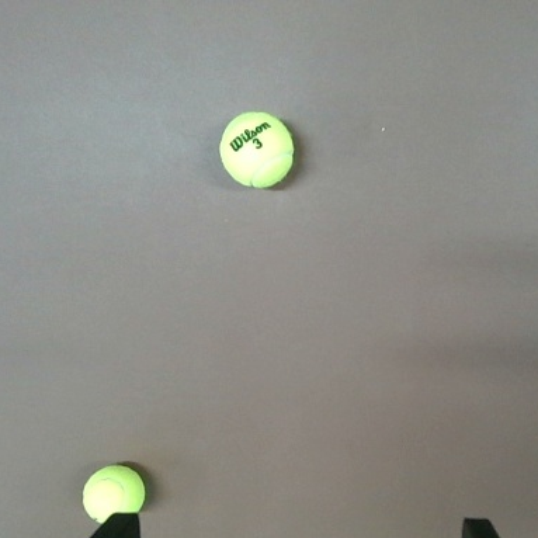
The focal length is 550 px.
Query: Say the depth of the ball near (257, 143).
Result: 19 inches
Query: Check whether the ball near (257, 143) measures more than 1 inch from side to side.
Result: yep
